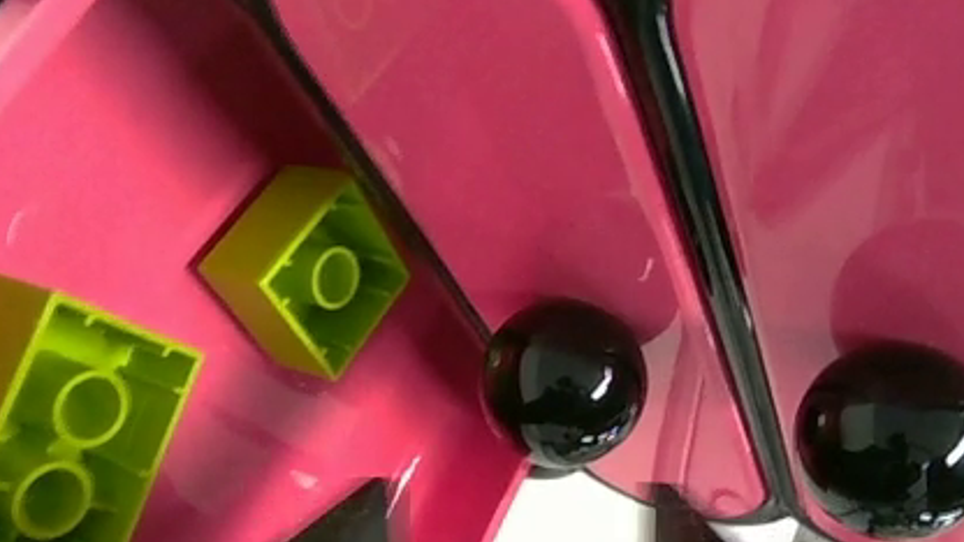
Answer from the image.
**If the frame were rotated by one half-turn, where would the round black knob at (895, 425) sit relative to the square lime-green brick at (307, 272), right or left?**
Left.

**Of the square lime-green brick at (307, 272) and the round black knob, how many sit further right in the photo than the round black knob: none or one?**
None.

